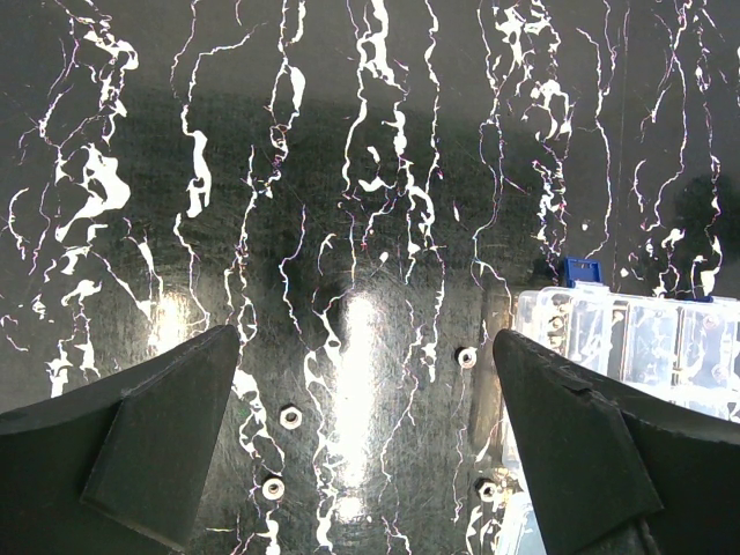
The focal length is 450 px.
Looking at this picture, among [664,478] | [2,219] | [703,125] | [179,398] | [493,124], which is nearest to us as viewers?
[664,478]

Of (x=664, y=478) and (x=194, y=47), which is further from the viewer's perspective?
(x=194, y=47)

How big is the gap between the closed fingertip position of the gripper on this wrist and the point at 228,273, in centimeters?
15.7

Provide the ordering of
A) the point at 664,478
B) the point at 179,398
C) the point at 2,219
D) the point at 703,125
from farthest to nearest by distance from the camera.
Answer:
the point at 703,125, the point at 2,219, the point at 179,398, the point at 664,478

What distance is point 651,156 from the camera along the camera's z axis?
344 millimetres

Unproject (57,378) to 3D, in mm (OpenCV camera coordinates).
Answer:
(-181, 56, 257)

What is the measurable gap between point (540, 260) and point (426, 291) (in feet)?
0.295

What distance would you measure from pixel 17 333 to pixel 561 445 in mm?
287

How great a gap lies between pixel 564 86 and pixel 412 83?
11.7 centimetres

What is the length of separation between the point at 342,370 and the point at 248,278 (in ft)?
0.278

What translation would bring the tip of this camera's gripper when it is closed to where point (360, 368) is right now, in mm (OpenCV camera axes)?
(-6, 38, 147)

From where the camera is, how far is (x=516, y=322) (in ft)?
1.054

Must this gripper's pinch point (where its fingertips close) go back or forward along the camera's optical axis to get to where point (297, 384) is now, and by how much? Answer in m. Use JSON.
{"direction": "forward", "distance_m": 0.138}

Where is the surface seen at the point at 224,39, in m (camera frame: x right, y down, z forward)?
(-0.090, -0.149, 0.275)

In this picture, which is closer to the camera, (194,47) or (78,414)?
(78,414)

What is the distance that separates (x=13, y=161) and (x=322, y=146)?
0.175 meters

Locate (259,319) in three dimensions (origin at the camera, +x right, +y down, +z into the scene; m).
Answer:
(-0.070, 0.024, 0.282)

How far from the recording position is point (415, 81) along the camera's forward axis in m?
0.302

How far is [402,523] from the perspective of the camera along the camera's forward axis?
0.305m

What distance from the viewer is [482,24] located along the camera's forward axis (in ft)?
1.024

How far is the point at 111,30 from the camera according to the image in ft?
0.856

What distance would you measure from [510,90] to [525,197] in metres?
0.076

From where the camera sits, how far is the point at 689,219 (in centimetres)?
35.3

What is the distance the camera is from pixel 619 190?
0.339 metres

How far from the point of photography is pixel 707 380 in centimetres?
35.9

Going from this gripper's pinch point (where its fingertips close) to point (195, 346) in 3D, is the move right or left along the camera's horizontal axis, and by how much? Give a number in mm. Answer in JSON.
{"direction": "left", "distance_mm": 45}

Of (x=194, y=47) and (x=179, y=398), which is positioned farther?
(x=194, y=47)
